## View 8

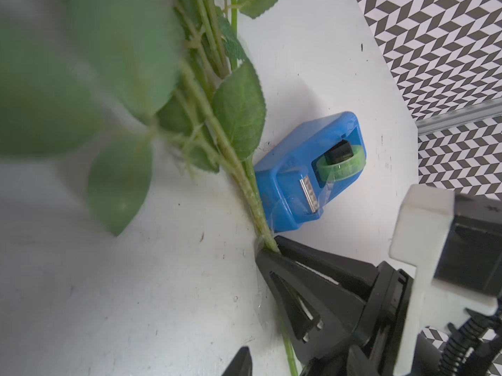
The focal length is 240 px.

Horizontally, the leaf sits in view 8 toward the left.
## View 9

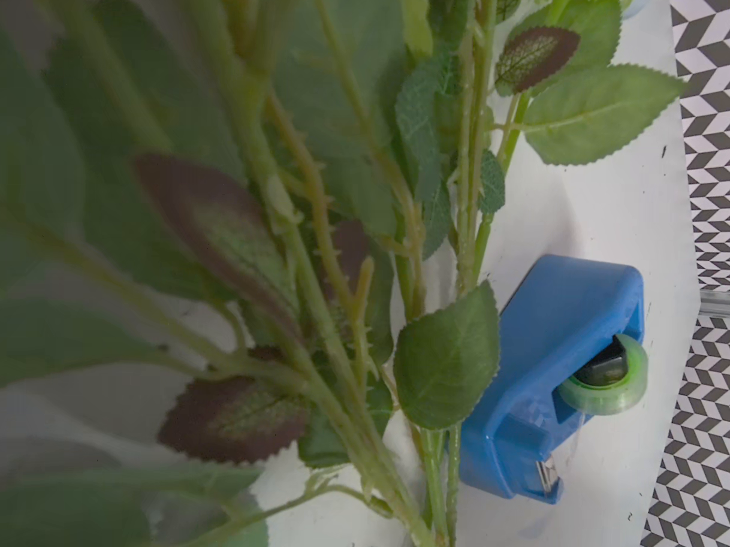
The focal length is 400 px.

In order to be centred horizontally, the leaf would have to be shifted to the left.
